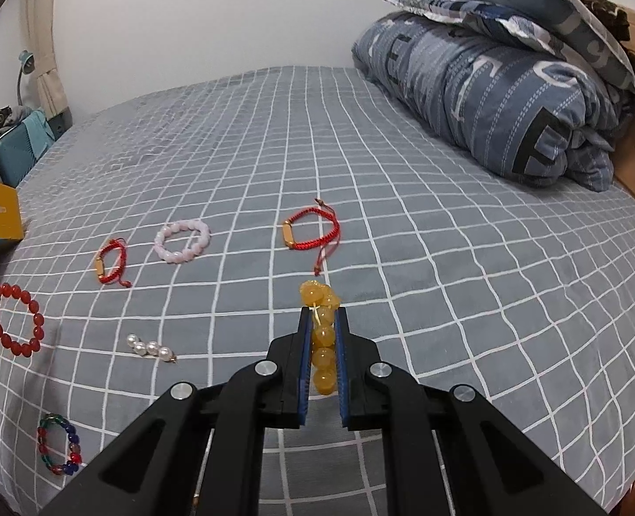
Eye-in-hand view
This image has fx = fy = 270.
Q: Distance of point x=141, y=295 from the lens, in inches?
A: 8.9 inches
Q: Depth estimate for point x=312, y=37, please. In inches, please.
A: 31.8 inches
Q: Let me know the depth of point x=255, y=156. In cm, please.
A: 45.7 centimeters
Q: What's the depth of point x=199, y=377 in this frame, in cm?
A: 17.5 centimeters
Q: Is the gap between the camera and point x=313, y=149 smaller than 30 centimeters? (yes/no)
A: No
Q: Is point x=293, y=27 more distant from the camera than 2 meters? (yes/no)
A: No
